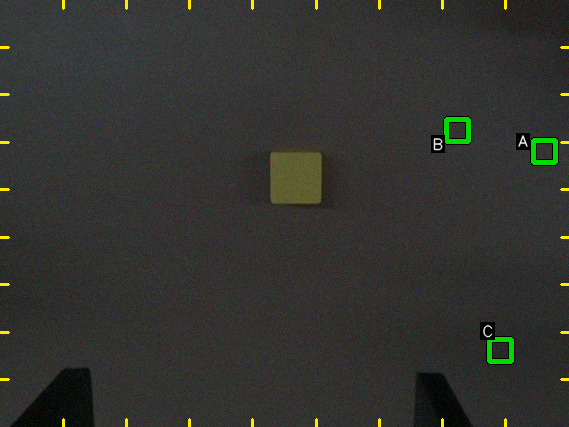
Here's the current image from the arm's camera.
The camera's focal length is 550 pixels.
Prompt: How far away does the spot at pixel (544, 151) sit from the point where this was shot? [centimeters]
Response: approx. 56.6 cm

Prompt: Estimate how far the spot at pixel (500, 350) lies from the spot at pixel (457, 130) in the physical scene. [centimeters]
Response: approx. 24.7 cm

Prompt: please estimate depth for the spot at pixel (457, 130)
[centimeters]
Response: approx. 56.7 cm

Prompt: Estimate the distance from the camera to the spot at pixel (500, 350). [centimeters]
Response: approx. 60.4 cm

